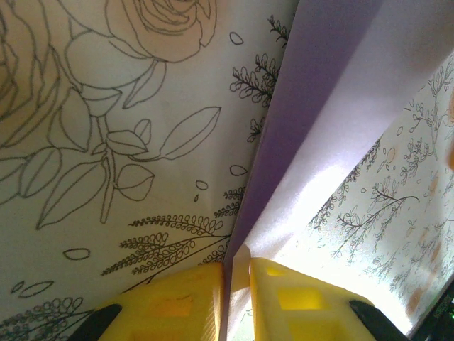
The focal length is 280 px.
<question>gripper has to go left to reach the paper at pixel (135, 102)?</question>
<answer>Yep</answer>
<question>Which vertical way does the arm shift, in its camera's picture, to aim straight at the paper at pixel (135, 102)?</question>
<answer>Up</answer>
